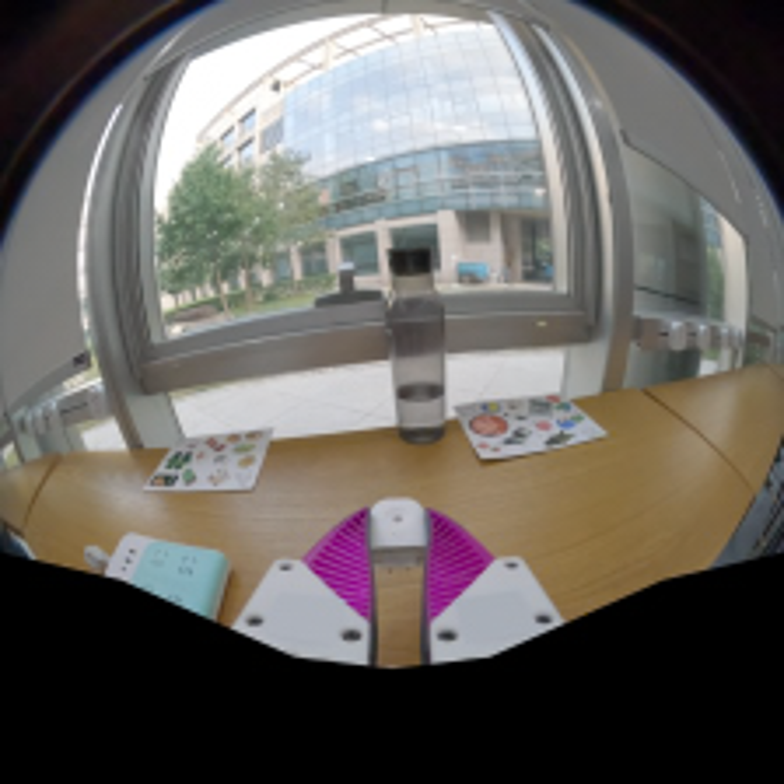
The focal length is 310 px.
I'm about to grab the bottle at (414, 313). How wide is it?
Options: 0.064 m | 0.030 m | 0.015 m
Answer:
0.064 m
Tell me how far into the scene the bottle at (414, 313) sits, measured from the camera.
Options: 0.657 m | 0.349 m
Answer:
0.349 m
